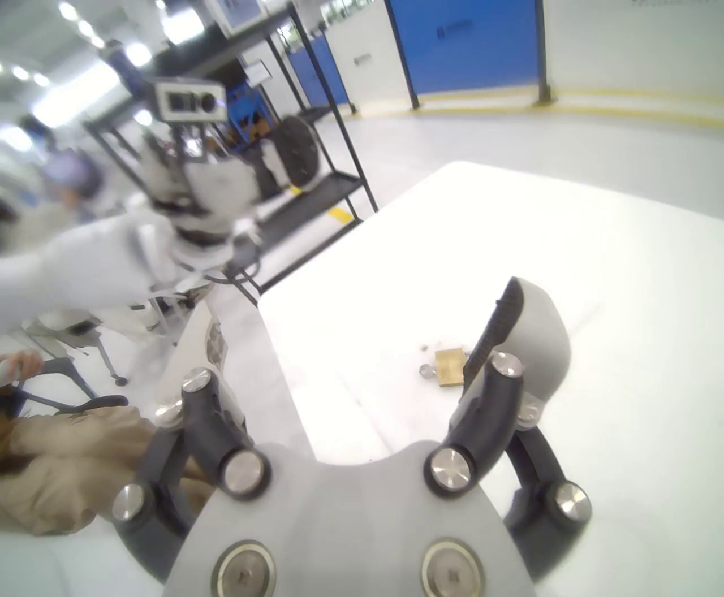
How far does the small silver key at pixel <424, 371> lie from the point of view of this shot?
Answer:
13.2 in
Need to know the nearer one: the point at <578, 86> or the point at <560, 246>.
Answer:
The point at <560, 246>
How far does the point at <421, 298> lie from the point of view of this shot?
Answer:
16.4 in
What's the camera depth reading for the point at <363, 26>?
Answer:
110.8 in
